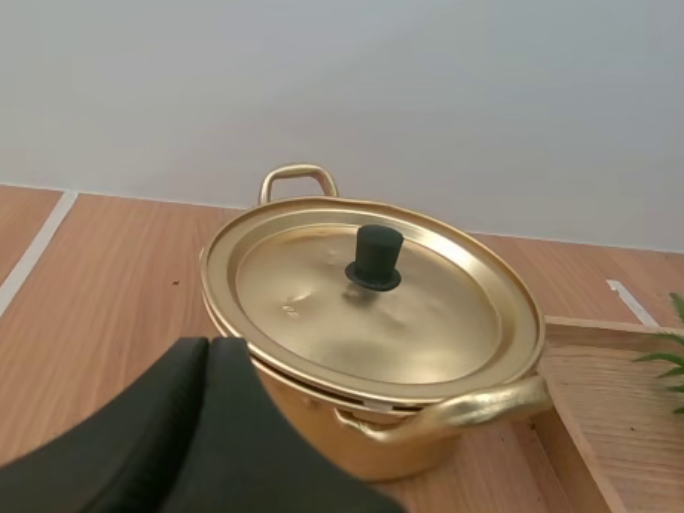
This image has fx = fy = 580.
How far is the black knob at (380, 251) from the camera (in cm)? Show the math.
Physical size ~ 3.1 cm
Edge pixels: (368, 288), (388, 228)
Size in the image = sqrt((388 - 368)**2 + (288 - 228)**2) = 63 px
Distance from the camera = focal length * physical size / size in the image = 580 * 3.1 / 63 = 28.5 cm
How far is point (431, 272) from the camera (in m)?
0.308
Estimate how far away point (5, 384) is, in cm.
30.1
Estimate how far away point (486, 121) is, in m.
0.459
